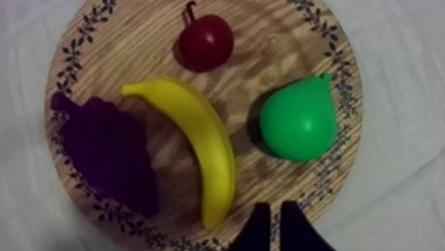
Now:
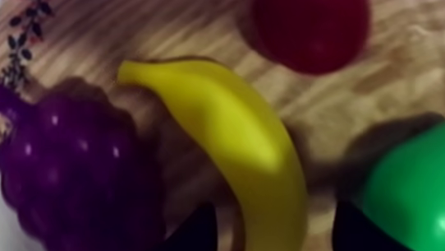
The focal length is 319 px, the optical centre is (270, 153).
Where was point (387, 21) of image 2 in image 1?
[254, 37]
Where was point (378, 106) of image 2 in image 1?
[261, 83]
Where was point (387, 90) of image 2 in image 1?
[264, 72]
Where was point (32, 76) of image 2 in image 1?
[73, 101]
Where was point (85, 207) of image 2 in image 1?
[111, 144]
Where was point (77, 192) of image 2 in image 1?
[107, 136]
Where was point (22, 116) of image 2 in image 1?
[76, 108]
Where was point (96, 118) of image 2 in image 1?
[113, 106]
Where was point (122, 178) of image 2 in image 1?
[129, 131]
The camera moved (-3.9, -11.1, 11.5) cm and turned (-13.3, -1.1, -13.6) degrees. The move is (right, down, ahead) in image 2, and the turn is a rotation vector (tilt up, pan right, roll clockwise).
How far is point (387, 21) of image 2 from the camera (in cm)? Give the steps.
Same point in image 1: (254, 37)
Lens distortion: too large to triangulate
Depth by eye ≈ 15.4 cm
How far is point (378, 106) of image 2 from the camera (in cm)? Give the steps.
Same point in image 1: (261, 83)
Lens distortion: too large to triangulate
Depth by eye ≈ 17.1 cm
